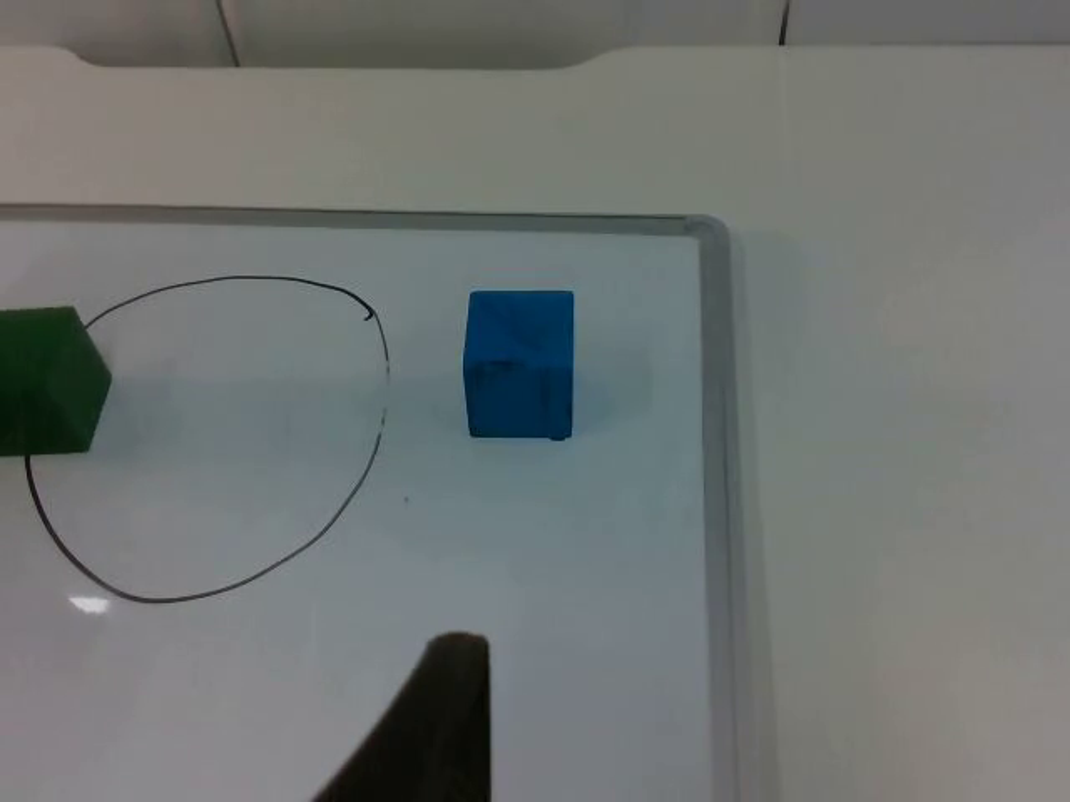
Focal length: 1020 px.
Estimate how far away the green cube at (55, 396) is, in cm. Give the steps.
Real size ~ 6.9 cm
Edge pixels: (55, 308), (55, 453)
Size in the image = 453 - 308 = 145 px
Depth = focal length * real size / size in the image = 1020 * 6.9 / 145 = 48.5 cm
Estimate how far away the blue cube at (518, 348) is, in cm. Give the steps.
Real size ~ 6.8 cm
Edge pixels: (518, 291), (518, 436)
Size in the image = 436 - 291 = 145 px
Depth = focal length * real size / size in the image = 1020 * 6.8 / 145 = 47.8 cm
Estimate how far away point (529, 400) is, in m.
0.463
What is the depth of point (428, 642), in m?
0.416
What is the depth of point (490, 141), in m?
0.653
